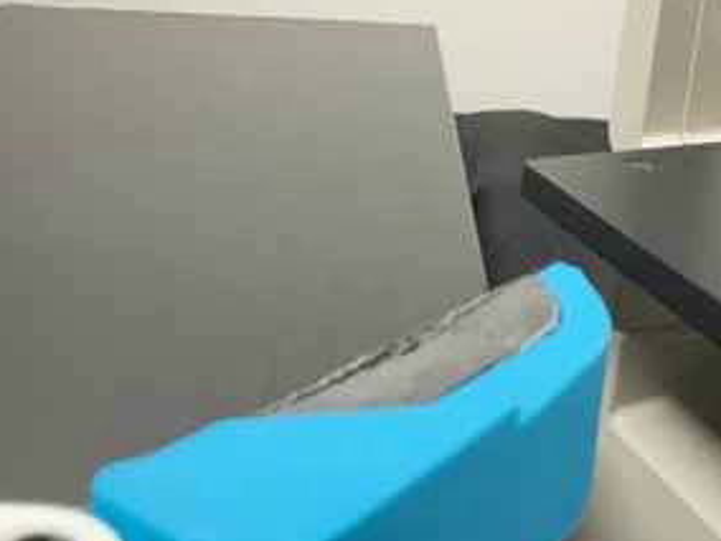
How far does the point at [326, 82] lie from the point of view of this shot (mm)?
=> 528
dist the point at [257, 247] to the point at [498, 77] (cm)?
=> 72.1
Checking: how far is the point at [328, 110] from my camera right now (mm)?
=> 488
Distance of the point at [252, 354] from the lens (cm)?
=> 29.7
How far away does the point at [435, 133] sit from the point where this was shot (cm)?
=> 46.4
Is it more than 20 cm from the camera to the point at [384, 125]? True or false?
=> True.
